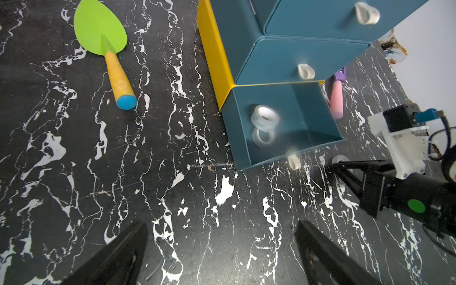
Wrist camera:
- To get my fingers lined up with the bottom drawer at 306,130, which way and how far do I move sideways (cm)?
- 17.3 cm right.
- move needed by the fingertips to reach the green plastic trowel, gripper frame
(Unit: cm)
- 20.4 cm left, then 11.6 cm up, then 24.9 cm forward.
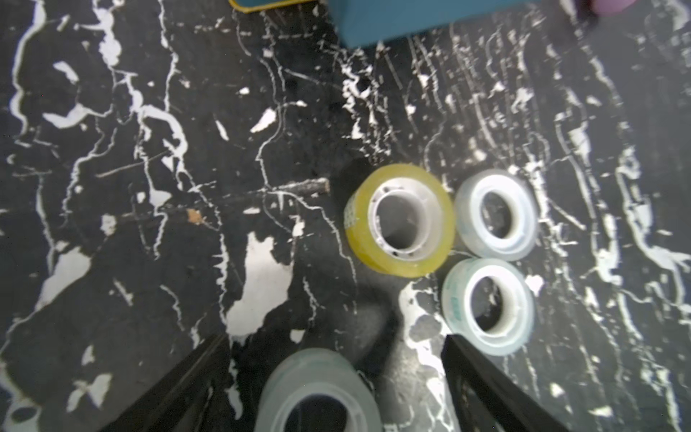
- To get my fingers lined up with the yellow tape roll at 399,180, which way and how far do I move sideways (cm)?
- 2.8 cm right.
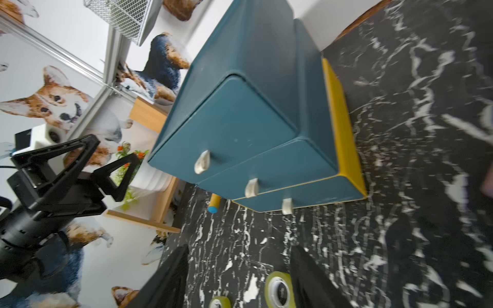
- To get my fingers lined up with the pulled-out bottom teal drawer at 334,189, which way and how far do I move sideways (cm)?
- 11.4 cm right.
